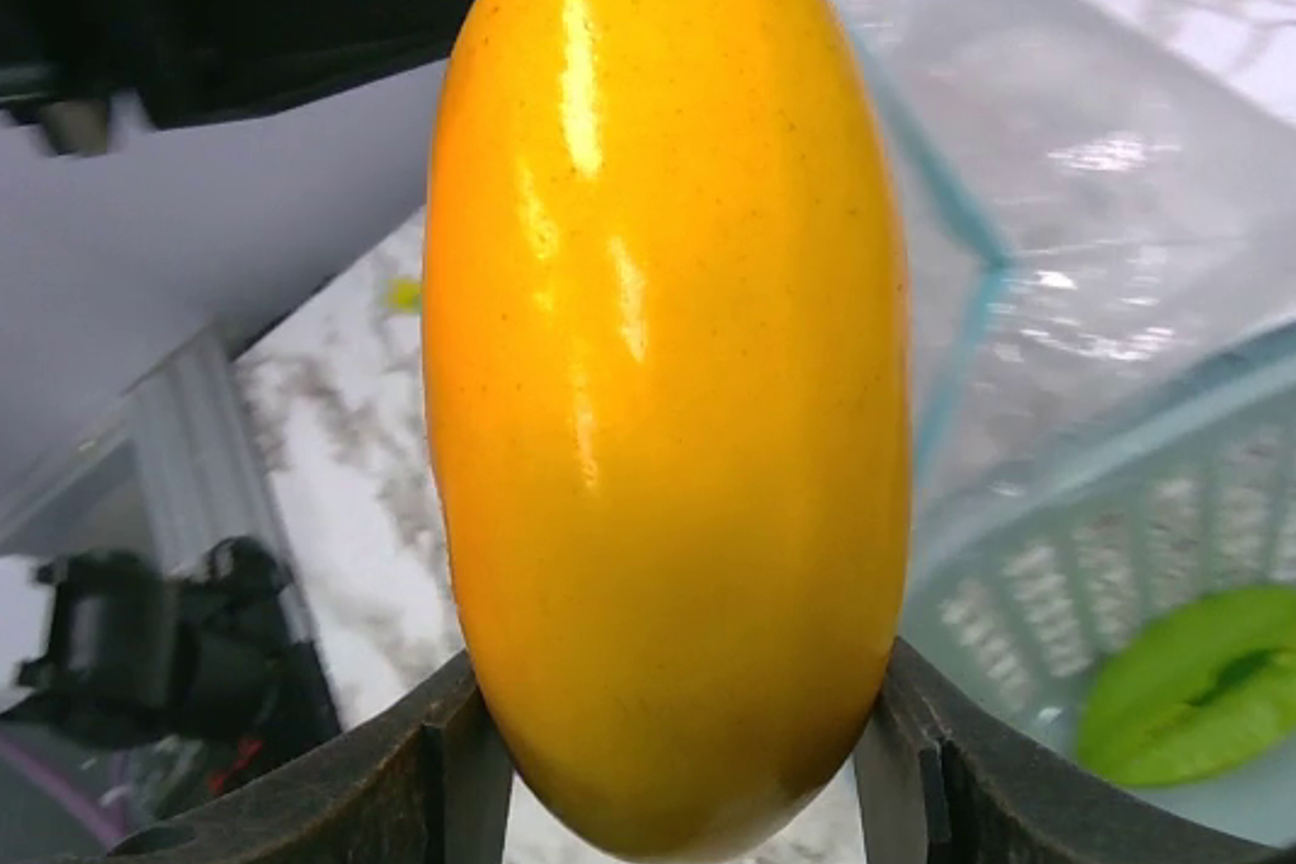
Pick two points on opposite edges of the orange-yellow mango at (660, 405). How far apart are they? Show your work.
Actual size ~ 5.2 cm
Endpoints: (425, 405), (908, 405)
Size in the image = 908 - 425 = 483 px
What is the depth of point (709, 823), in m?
0.114
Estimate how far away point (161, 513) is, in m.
0.648
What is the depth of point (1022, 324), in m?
0.454
